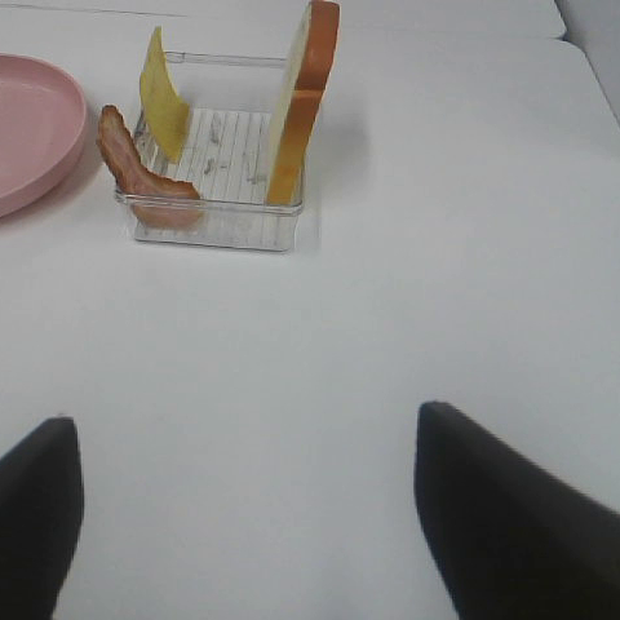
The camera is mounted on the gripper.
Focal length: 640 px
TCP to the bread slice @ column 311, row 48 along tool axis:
0.335 m.
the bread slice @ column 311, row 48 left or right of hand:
Right.
